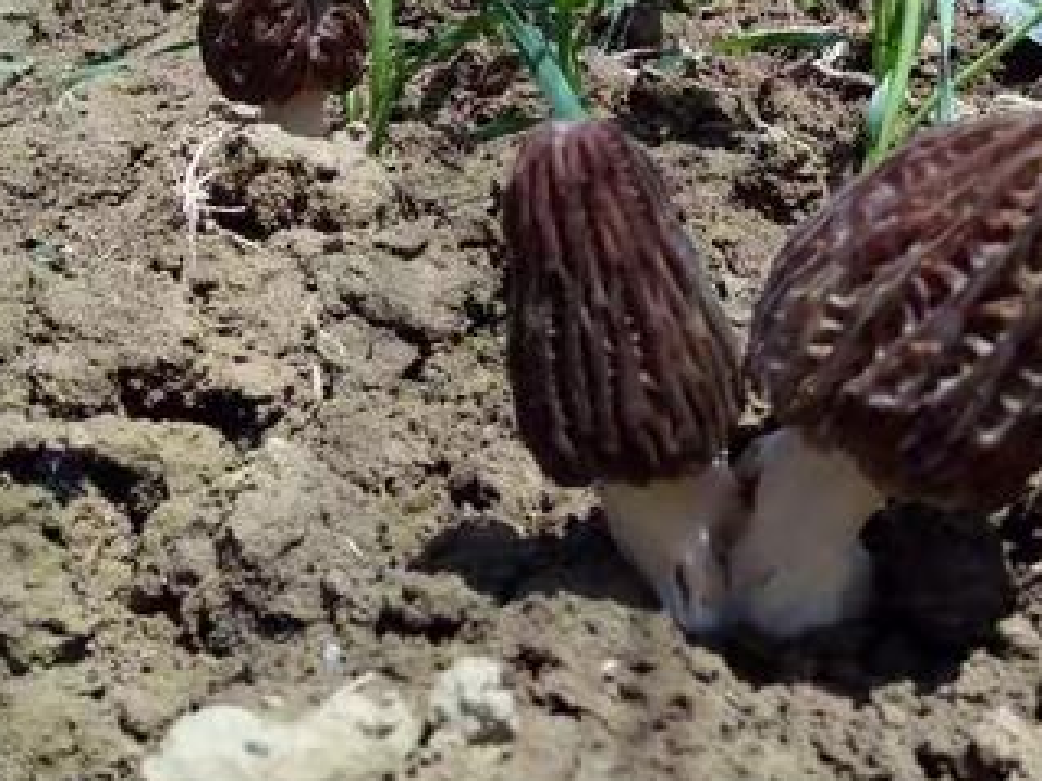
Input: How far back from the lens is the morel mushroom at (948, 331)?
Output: 43.8 cm
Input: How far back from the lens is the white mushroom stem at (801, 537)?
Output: 45.9 cm
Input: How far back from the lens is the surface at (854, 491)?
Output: 45.7 cm
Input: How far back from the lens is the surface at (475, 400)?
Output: 51.5 cm
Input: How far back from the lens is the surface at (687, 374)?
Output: 44.9 cm
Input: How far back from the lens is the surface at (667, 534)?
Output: 45.9 cm
